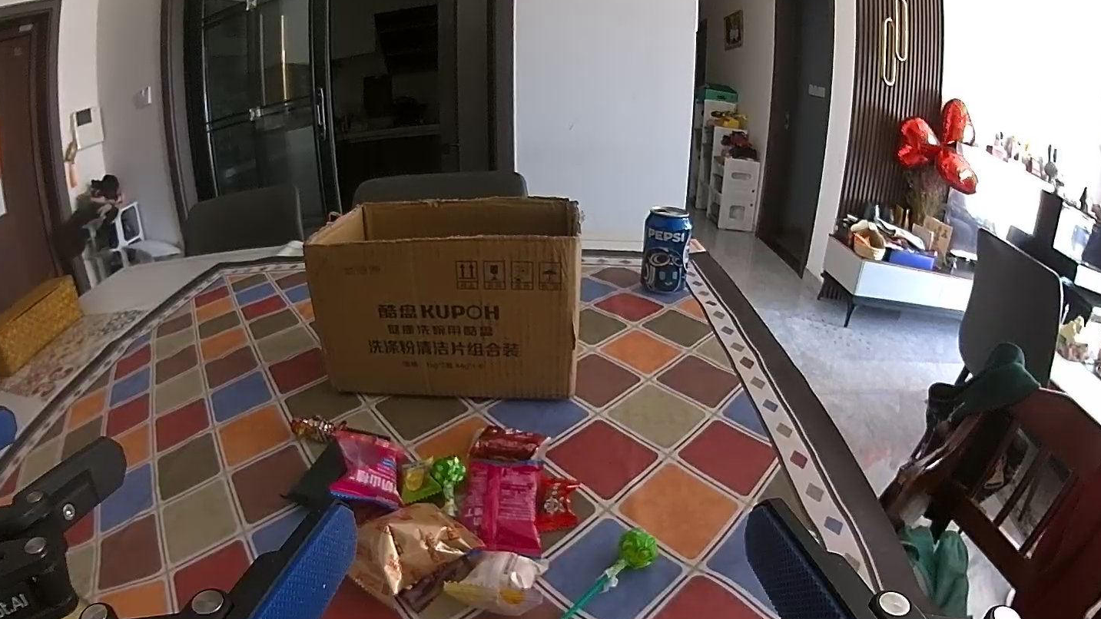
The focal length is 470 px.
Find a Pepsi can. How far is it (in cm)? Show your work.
Position in the image: (665, 249)
Endpoints: (662, 294), (669, 207)
Span in the image = sqrt((669 - 662)^2 + (294 - 207)^2) = 87 px
True span: about 11.6 cm
Distance from the camera = focal length * true span / span in the image = 470 * 11.6 / 87 = 62.7 cm
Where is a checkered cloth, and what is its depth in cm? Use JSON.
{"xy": [668, 468], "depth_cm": 34.9}
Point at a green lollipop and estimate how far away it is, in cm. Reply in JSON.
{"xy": [621, 561], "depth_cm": 26.3}
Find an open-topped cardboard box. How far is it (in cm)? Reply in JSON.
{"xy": [452, 308], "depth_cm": 36.9}
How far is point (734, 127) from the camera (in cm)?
338.6
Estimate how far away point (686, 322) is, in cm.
55.4
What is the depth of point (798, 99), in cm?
272.9
